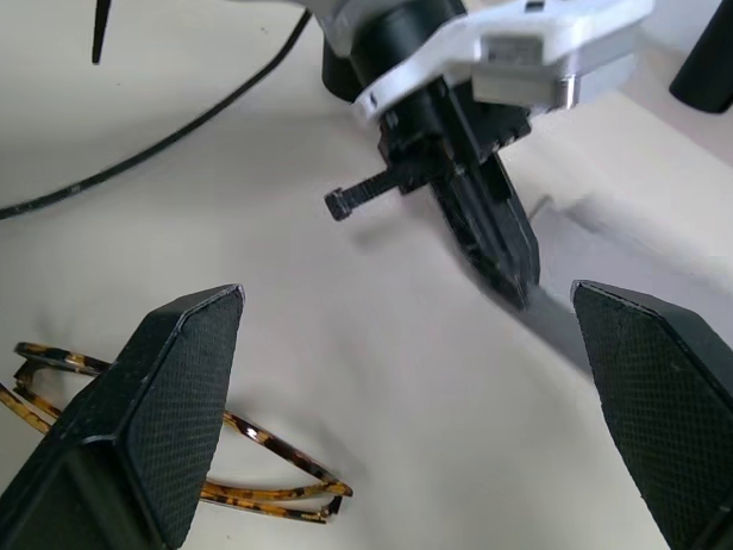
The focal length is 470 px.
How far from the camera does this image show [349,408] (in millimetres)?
190

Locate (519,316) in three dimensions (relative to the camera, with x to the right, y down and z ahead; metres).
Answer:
(0.076, 0.020, 0.234)

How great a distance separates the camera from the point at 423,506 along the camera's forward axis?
6.69 inches

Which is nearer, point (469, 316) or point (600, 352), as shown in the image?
point (600, 352)

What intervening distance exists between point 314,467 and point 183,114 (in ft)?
0.767

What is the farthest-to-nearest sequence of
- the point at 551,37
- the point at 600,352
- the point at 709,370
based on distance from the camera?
1. the point at 551,37
2. the point at 600,352
3. the point at 709,370

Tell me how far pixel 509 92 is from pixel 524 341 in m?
0.120

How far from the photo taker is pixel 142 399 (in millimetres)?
60

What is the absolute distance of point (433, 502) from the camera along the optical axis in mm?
171

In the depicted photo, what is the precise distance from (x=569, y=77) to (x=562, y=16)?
0.056 feet

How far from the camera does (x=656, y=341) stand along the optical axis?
0.241 feet

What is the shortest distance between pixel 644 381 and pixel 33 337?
21.0 centimetres

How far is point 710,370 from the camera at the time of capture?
2.49 inches

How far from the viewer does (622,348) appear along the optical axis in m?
0.083

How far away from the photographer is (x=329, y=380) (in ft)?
0.644

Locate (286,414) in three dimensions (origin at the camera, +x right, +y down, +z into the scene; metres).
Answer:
(-0.031, 0.055, 0.184)

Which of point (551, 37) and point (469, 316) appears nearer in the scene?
point (551, 37)

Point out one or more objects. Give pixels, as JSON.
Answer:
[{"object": "glasses", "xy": [261, 447]}]
